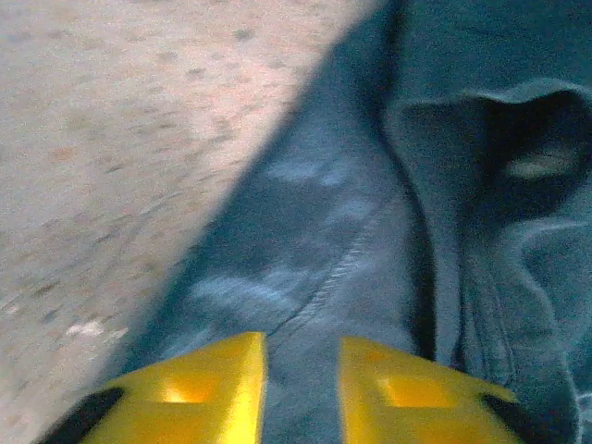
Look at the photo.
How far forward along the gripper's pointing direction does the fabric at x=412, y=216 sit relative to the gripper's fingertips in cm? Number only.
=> 5.4
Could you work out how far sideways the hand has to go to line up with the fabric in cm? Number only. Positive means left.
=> -4.1
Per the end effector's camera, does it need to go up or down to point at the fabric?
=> up
